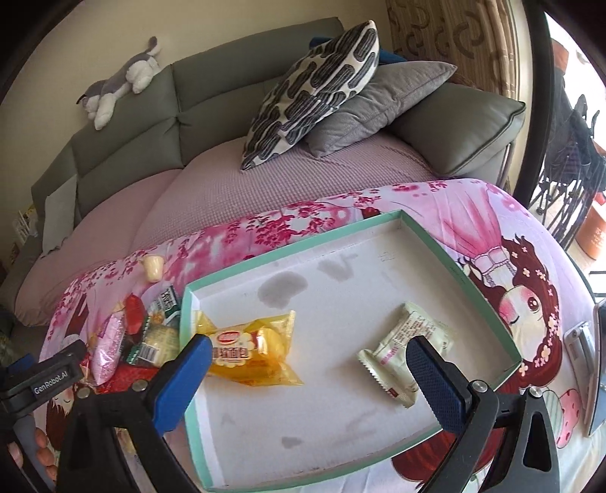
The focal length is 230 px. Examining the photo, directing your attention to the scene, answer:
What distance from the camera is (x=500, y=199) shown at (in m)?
0.301

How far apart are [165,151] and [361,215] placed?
3.001 ft

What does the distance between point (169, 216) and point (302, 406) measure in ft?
1.560

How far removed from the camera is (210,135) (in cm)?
75.6

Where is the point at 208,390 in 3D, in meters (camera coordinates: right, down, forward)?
(-0.100, 0.124, 0.198)

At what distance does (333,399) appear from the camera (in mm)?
177

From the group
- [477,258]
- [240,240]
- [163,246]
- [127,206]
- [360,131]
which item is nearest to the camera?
[477,258]

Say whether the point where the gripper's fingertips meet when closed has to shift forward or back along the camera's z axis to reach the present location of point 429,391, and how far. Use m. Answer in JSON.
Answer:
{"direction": "back", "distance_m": 0.051}

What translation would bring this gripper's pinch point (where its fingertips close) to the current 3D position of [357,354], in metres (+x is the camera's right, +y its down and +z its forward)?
(0.045, 0.042, 0.071)

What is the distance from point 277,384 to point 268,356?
2.9 cm

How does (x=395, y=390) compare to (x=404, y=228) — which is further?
(x=404, y=228)

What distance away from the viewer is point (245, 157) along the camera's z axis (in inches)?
18.89

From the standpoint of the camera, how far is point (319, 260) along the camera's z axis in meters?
0.284

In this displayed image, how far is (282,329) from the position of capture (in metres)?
0.194

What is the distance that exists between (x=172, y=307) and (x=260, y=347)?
14.7cm

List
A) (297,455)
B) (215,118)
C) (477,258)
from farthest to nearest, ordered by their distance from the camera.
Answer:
(215,118) > (477,258) > (297,455)

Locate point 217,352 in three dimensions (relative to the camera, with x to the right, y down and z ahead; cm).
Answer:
(-7.4, 7.0, 17.4)

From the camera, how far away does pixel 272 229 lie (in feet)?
1.108

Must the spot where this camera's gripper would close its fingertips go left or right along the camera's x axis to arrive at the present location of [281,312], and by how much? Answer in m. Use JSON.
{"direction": "left", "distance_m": 0.029}

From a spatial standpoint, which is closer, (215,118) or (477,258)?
(477,258)

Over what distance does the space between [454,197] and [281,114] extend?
36.7 centimetres

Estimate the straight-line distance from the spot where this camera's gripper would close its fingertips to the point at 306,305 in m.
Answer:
0.116

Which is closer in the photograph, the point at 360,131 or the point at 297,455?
the point at 297,455

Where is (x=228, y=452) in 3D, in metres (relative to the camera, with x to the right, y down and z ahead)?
(-0.072, 0.168, 0.154)

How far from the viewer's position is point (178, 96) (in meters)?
0.717

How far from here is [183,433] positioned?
169 millimetres

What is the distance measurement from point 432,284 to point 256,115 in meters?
0.516
